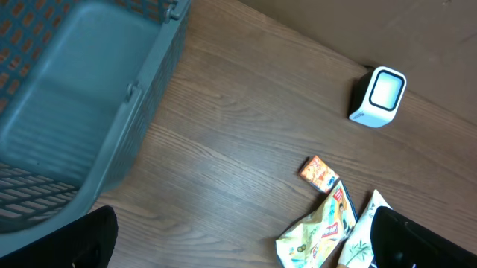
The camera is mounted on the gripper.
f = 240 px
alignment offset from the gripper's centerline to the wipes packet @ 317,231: right: 155 mm / down: 312 mm
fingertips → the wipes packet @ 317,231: 444 mm
